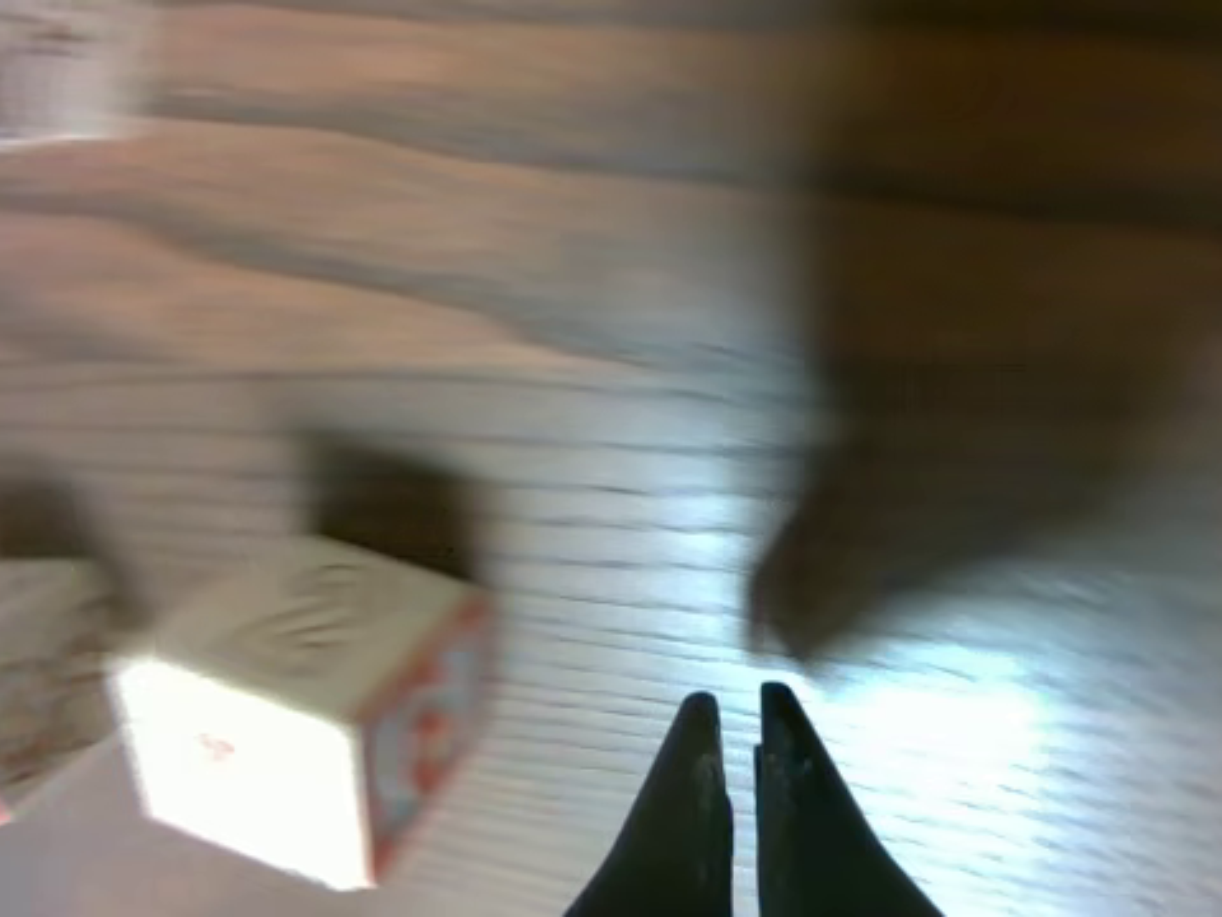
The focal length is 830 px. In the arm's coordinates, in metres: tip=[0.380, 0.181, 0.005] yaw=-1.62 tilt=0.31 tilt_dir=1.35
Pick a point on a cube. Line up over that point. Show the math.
Cube: at (301, 689)
Spot straight below the gripper: (746, 685)
Error right in the picture ≈ -0.043 m
Error up in the picture ≈ 0.010 m
Picture right, in the arm's axes = (cos(yaw), sin(yaw)) = (cos(-1.62), sin(-1.62)) = (-0.049, -0.999)
Picture up, in the arm's axes = (-sin(yaw), cos(yaw)) = (0.999, -0.049)
Move = error right * picture right + error up * picture up = -0.043 * (-0.049, -0.999) + 0.010 * (0.999, -0.049) = (0.012, 0.042) m
New position = tip + move = (0.380, 0.181) + (0.012, 0.042) = (0.392, 0.223) m
Length of the move = sqrt(0.012^2 + 0.042^2) = 0.044 m
Lined up already (within 0.02 m)? 0.044 >= 0.02, so no
